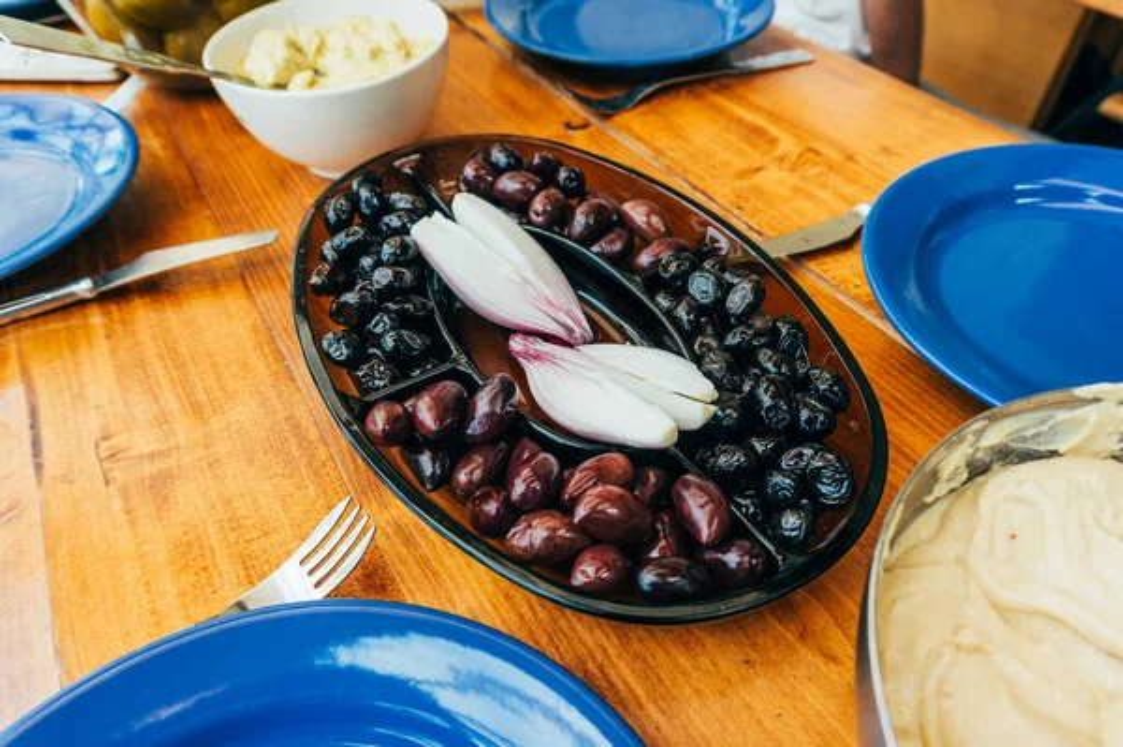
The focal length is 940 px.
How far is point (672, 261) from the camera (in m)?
0.40
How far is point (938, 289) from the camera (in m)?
0.44
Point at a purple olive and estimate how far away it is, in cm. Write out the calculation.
Position in the image: (545, 538)
Edges: (504, 541), (588, 538)
Span in pixels = √((588 - 504)² + (541 - 538)²) = 84 px
True span ≈ 2.8 cm
Distance from the camera = focal length × true span / span in pixels = 940 × 2.8 / 84 = 31.3 cm
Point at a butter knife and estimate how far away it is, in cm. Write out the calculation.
Position in the image: (818, 234)
Edges: (768, 253), (869, 212)
Span in pixels = √((869 - 768)² + (253 - 212)²) = 109 px
True span ≈ 5.6 cm
Distance from the camera = focal length × true span / span in pixels = 940 × 5.6 / 109 = 48.3 cm
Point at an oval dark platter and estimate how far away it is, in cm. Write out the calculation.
Position in the image: (612, 321)
Edges: (304, 231), (871, 512)
Span in pixels = √((871 - 304)² + (512 - 231)²) = 633 px
True span ≈ 26.1 cm
Distance from the camera = focal length × true span / span in pixels = 940 × 26.1 / 633 = 38.8 cm
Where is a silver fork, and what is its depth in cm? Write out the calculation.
Position in the image: (313, 562)
Edges: (216, 616), (369, 519)
Span in pixels = √((369 - 216)² + (616 - 519)²) = 181 px
True span ≈ 6.5 cm
Distance from the camera = focal length × true span / span in pixels = 940 × 6.5 / 181 = 33.8 cm
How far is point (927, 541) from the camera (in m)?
0.31
